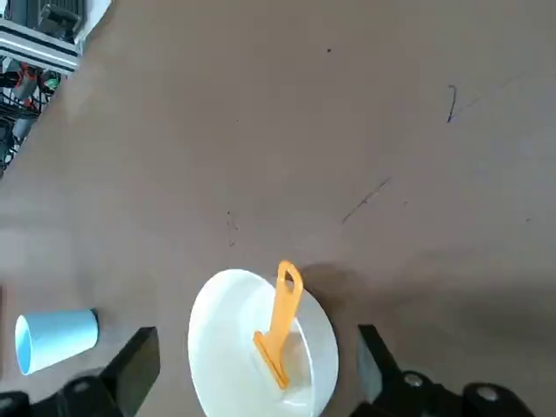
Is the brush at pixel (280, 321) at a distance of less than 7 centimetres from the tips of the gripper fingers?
yep
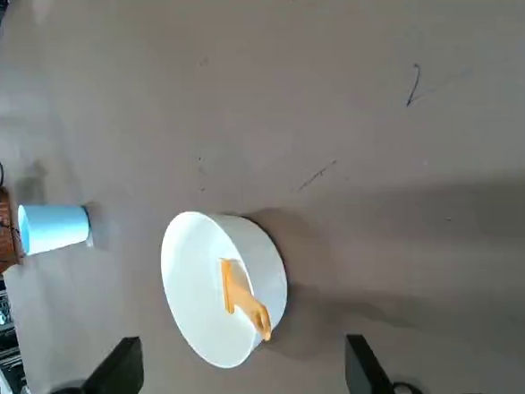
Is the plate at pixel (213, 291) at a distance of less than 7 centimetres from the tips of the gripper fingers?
nope
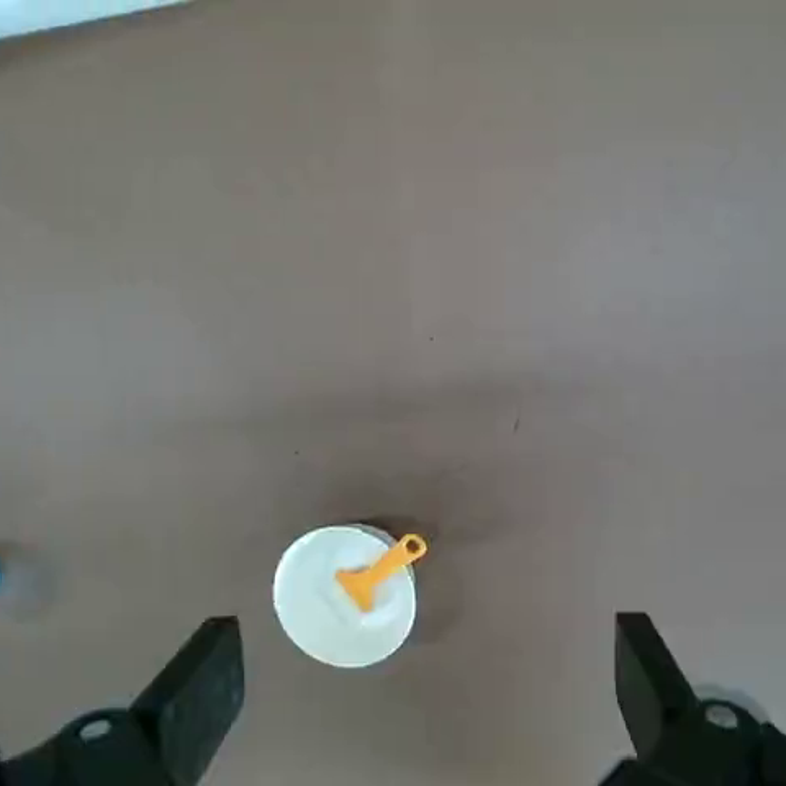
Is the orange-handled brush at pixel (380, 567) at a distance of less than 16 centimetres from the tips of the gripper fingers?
nope
